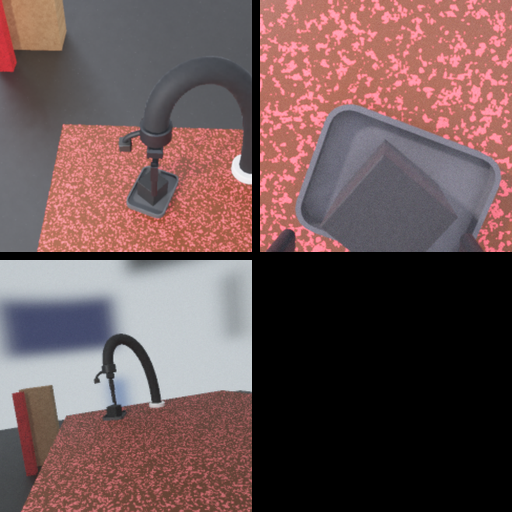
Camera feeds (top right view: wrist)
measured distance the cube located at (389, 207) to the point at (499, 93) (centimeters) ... 12.2
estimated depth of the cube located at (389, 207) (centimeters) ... 12.7
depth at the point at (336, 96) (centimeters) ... 17.9
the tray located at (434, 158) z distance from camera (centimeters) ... 18.0
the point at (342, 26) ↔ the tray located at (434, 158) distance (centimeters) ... 12.4
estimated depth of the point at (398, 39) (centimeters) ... 17.5
